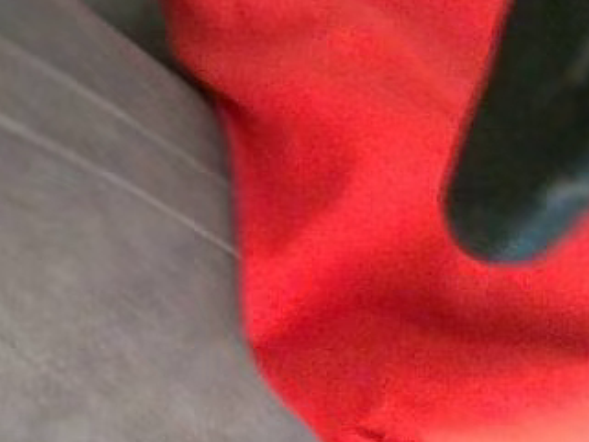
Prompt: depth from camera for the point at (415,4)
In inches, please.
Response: approximately 13.8 in

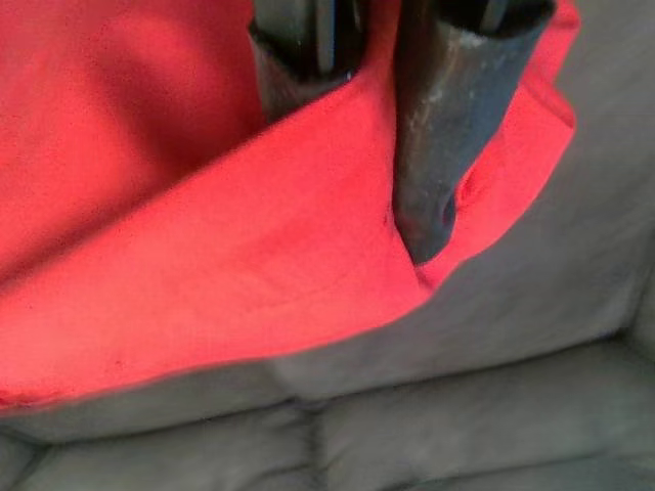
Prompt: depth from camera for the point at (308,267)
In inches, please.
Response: approximately 2.6 in

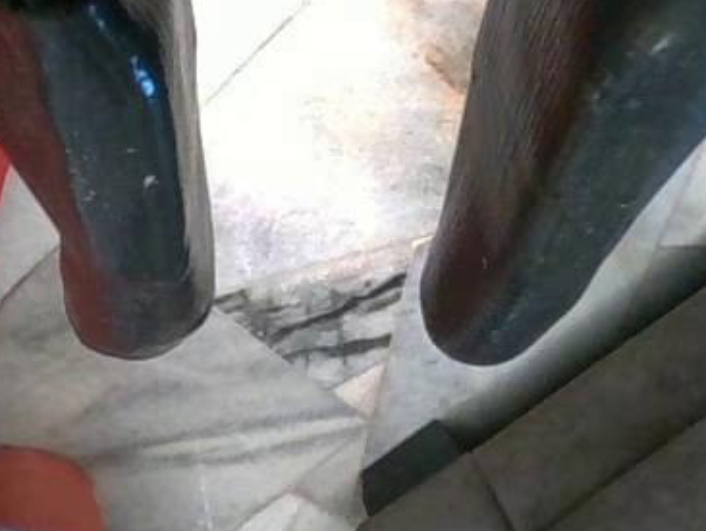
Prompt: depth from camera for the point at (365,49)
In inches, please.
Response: approximately 26.3 in

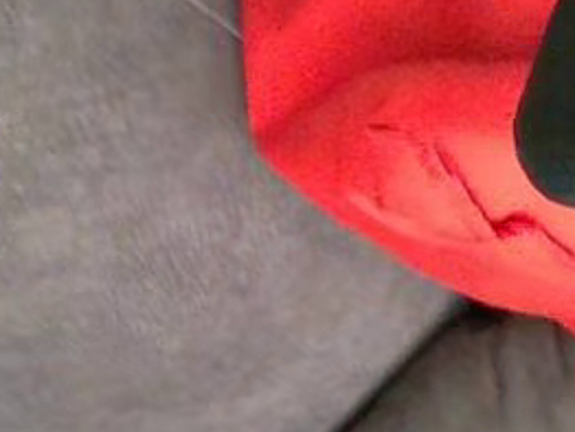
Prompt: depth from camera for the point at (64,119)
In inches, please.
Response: approximately 10.9 in

